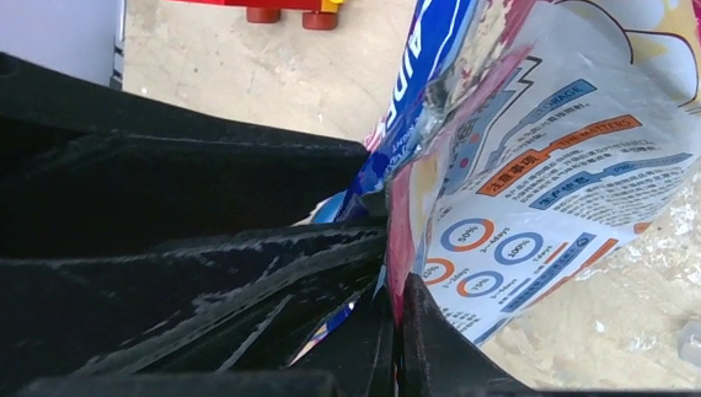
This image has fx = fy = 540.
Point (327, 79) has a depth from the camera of 0.479 m.
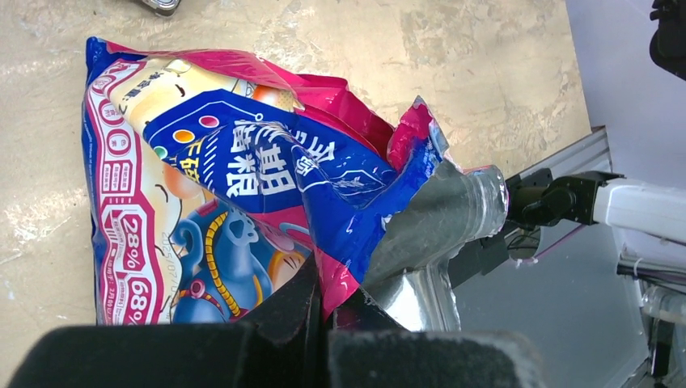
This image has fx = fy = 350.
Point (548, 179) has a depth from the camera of 0.622 m.
